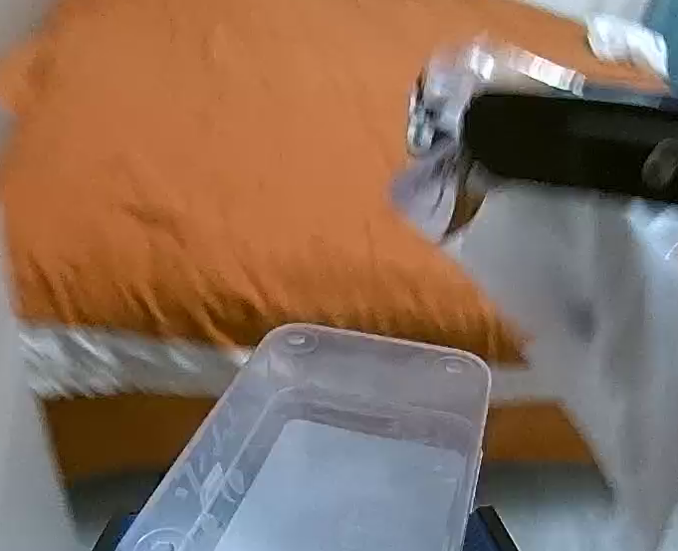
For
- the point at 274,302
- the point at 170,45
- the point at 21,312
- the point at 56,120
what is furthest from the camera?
the point at 170,45

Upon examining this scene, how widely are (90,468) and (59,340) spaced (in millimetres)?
299

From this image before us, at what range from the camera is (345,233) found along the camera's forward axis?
2.430 feet

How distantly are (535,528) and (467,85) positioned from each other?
111.9 cm

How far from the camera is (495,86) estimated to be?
0.115 meters

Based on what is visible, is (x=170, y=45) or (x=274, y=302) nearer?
(x=274, y=302)

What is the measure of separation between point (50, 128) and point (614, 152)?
81.2cm

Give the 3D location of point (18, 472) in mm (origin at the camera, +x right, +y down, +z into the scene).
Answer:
(-225, 133, 372)

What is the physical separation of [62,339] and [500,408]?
1.963 feet

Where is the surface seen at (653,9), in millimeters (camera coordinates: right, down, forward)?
(1369, -1204, 2253)

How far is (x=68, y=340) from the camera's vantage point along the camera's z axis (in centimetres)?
60.9

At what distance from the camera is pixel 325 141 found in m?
0.884

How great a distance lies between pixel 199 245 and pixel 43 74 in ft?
1.544

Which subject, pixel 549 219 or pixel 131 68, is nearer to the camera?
pixel 549 219

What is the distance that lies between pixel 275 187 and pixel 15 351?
0.439 metres

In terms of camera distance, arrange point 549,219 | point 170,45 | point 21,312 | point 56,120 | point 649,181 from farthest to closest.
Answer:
point 170,45, point 56,120, point 21,312, point 549,219, point 649,181

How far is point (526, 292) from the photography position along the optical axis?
12.1cm

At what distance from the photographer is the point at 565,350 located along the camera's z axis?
4.46 inches

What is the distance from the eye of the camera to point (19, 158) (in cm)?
68.7

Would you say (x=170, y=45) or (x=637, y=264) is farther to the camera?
(x=170, y=45)

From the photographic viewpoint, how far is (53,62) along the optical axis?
0.906 meters

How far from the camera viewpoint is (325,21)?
1.325 m

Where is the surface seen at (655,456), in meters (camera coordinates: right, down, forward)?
(0.060, 0.032, 0.101)
